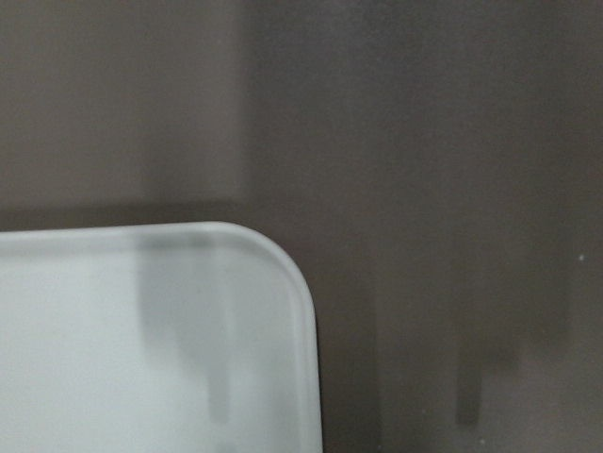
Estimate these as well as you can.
Quick sanity check: the surface at (x=301, y=262) more than 10 cm out from the camera? Answer: Yes.
Tell me the distance from the camera to the surface at (x=246, y=263). Answer: 16.3 cm.
I want to know how far the surface at (x=567, y=381) is from the camera. Answer: 15.2 cm.
